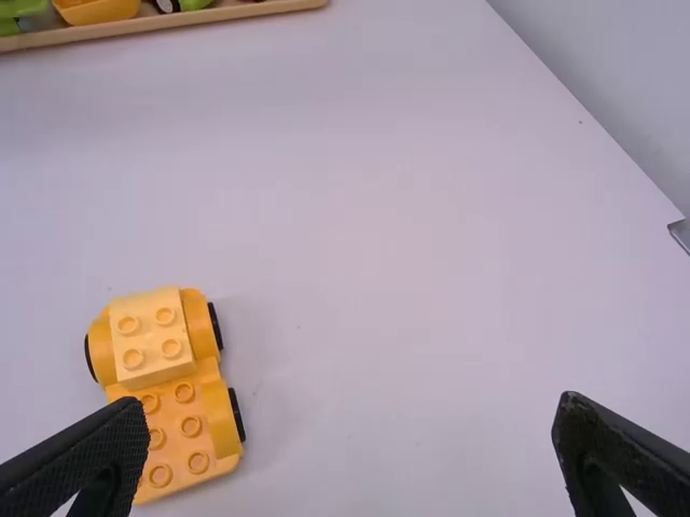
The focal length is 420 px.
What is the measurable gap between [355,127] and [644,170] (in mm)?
285

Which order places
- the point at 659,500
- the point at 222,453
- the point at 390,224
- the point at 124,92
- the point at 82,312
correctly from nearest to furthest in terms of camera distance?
the point at 659,500, the point at 222,453, the point at 82,312, the point at 390,224, the point at 124,92

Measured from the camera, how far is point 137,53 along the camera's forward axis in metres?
0.344

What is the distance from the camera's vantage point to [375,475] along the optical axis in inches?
8.40

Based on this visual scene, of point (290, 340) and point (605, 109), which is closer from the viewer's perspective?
point (290, 340)

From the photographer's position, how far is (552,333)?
10.80 inches

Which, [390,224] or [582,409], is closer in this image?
[582,409]

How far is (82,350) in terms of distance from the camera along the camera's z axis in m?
0.220

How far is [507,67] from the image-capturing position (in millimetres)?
427

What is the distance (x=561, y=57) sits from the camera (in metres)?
0.452

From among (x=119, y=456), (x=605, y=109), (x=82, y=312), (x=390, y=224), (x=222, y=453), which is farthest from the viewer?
(x=605, y=109)

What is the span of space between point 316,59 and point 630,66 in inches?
11.57

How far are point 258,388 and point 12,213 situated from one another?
0.185 m

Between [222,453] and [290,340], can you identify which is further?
[290,340]

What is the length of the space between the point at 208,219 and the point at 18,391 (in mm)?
135

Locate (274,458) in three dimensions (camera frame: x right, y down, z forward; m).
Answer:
(-0.036, 0.097, 0.210)

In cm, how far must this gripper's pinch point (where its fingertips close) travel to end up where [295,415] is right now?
13.8

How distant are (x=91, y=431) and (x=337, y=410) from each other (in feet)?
0.537

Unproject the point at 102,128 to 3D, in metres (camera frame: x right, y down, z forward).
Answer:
(-0.173, -0.096, 0.298)

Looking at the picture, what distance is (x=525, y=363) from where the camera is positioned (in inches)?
10.24

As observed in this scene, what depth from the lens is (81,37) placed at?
0.330 metres

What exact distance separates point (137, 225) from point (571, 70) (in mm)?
450

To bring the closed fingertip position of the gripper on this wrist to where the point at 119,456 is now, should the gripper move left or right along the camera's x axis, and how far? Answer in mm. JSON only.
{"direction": "left", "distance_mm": 46}

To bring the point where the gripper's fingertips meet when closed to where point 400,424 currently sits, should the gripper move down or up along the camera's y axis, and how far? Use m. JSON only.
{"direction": "down", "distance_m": 0.053}

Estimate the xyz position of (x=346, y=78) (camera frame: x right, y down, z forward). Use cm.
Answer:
(0.0, -16.5, 37.3)

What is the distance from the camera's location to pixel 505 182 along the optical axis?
1.115 feet

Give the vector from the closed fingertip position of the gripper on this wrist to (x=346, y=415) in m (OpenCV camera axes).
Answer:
(-0.001, 0.047, 0.131)
